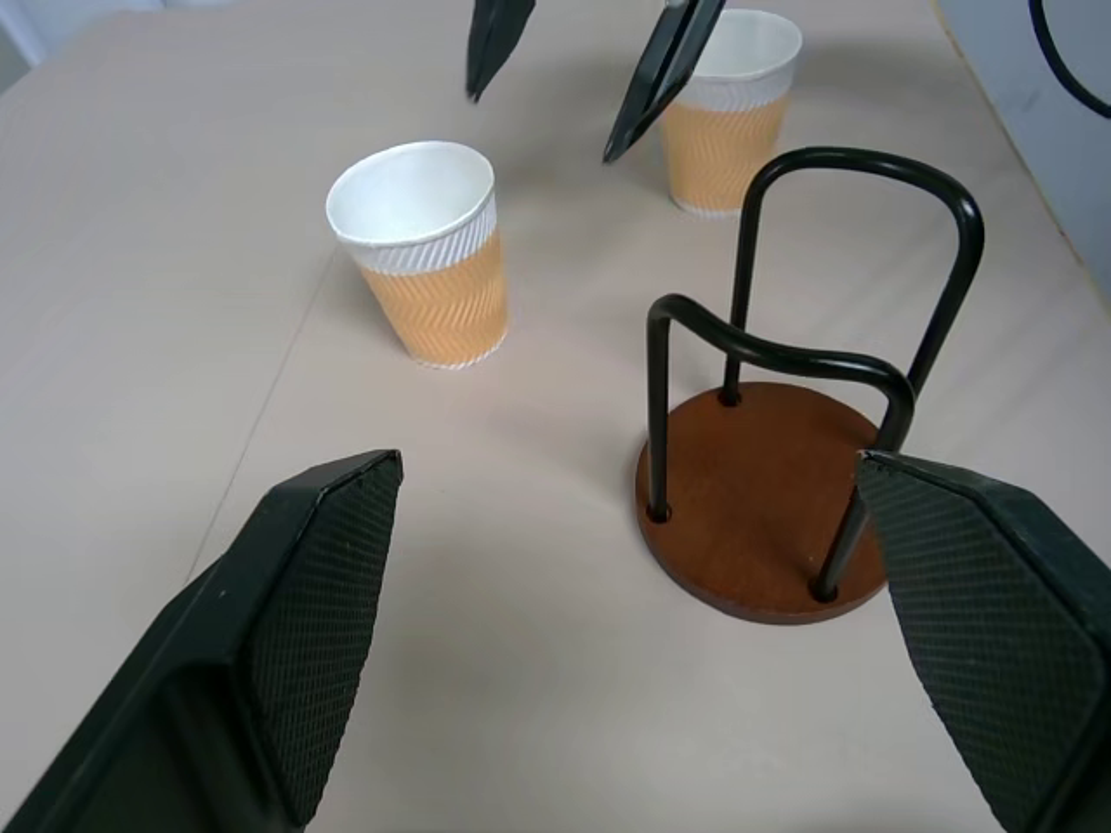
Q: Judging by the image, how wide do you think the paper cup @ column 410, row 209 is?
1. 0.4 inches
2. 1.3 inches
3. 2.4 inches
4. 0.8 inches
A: 3.
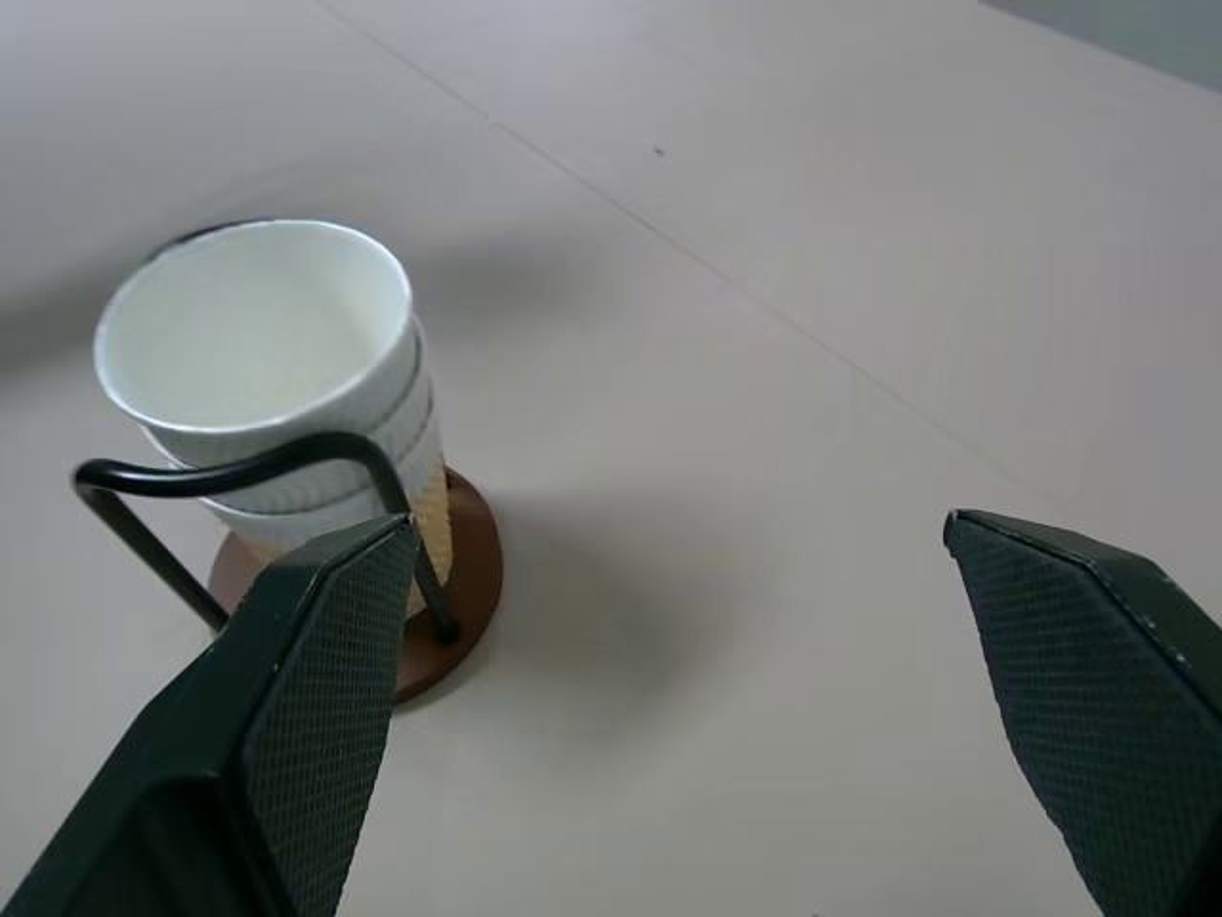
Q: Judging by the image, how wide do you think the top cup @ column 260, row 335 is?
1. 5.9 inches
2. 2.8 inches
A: 2.
